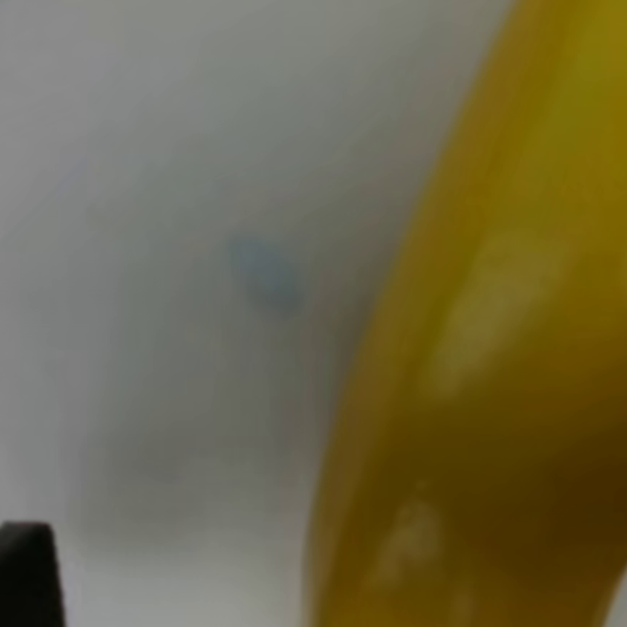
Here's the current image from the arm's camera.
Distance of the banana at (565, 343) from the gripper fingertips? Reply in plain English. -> Right now, the banana at (565, 343) is 3.8 centimetres from the gripper tips.
